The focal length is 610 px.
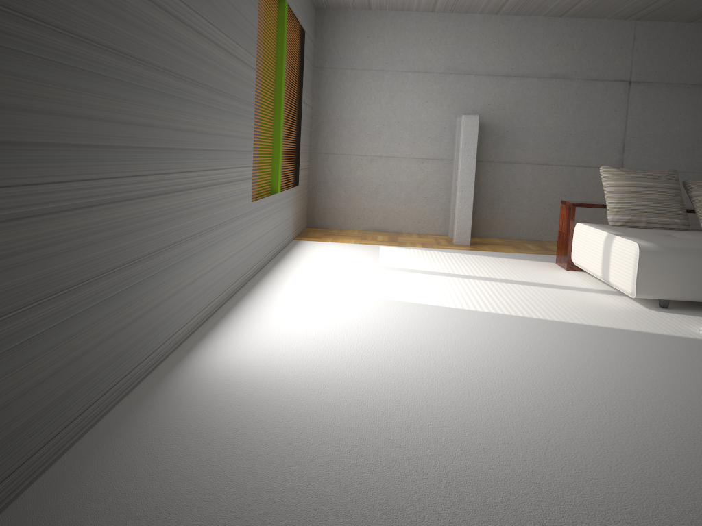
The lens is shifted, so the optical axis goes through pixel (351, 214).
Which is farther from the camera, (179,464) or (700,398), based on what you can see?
(700,398)

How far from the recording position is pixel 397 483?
6.77 ft

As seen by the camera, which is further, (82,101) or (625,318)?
(625,318)

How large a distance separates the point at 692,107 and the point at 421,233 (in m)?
4.14

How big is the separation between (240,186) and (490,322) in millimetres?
2072

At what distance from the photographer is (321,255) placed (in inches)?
258

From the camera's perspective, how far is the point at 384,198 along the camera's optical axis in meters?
8.81

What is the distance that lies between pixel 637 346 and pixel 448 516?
95.7 inches

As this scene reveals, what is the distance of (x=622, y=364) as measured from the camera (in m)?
3.42

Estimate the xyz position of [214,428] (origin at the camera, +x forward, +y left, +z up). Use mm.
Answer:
(2395, 538, -846)

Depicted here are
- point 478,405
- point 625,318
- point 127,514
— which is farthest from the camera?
point 625,318

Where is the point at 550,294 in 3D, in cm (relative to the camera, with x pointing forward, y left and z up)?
(518, -170, -68)

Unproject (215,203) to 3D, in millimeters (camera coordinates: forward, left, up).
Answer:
(3911, 874, 74)

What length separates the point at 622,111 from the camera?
8514 millimetres

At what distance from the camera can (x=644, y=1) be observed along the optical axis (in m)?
7.42

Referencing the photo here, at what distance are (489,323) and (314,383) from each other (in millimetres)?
1668

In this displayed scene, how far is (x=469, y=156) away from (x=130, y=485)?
21.0 feet

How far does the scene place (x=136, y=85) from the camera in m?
2.57

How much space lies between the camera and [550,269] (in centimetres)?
639

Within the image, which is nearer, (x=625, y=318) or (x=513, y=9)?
(x=625, y=318)

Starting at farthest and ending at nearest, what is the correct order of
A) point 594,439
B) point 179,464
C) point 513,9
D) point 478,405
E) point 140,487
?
point 513,9
point 478,405
point 594,439
point 179,464
point 140,487

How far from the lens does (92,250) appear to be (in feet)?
7.41

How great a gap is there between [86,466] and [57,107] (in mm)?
1214
